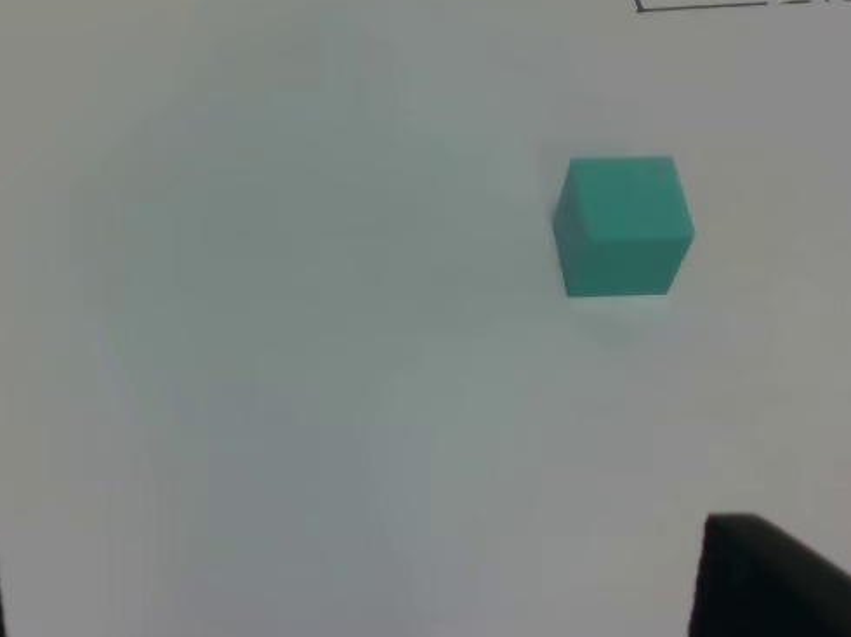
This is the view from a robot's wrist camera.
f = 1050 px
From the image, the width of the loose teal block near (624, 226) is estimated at 0.049 meters.
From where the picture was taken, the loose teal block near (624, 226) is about 0.349 meters away.
